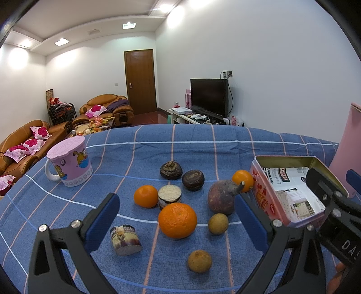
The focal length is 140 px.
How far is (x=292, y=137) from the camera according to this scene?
0.27 meters

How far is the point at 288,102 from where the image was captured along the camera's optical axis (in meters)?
0.81

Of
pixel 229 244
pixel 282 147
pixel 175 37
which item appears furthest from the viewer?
pixel 175 37

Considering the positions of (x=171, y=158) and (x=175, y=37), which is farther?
(x=175, y=37)

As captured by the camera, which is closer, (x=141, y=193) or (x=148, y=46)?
(x=141, y=193)

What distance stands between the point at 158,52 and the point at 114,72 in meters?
1.45

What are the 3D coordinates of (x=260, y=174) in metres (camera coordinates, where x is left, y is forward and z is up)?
(-0.131, 0.185, -0.031)

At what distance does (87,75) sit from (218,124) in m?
3.90

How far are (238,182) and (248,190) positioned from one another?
0.074 ft

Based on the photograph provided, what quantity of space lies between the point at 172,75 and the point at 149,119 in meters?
1.31

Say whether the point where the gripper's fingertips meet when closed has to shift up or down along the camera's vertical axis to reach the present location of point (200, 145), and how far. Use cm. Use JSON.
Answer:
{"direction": "up", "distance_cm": 5.4}

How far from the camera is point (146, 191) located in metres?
0.19

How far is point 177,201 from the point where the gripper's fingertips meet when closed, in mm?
56

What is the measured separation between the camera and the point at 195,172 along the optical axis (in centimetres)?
23.2

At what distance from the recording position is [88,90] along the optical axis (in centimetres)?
311.2

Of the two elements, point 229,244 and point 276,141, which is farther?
point 276,141

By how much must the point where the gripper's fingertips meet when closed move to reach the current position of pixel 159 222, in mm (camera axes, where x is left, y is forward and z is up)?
(20, 18, -46)

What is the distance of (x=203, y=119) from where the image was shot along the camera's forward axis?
5.334ft

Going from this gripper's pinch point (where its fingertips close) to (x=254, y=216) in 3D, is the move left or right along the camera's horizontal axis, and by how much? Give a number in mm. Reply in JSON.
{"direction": "right", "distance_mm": 49}

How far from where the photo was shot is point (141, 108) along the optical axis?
407.8 cm

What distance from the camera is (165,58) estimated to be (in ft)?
9.49

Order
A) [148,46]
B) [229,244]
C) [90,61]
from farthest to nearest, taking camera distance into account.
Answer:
1. [148,46]
2. [90,61]
3. [229,244]

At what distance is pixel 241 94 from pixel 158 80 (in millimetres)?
3252

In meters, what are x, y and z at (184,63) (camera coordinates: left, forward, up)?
(-0.148, 2.222, 1.716)

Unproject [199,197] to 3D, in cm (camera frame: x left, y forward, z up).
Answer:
(-3.7, 21.1, -6.8)

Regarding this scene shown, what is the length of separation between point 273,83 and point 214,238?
134.3 centimetres

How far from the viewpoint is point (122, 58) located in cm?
313.9
